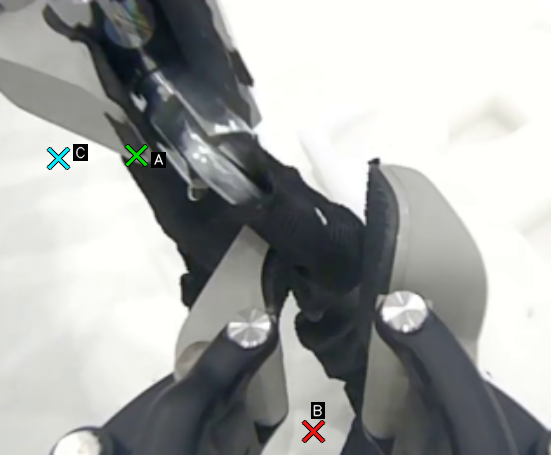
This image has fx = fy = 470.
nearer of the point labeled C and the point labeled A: point labeled A
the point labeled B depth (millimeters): 267
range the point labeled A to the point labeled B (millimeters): 220
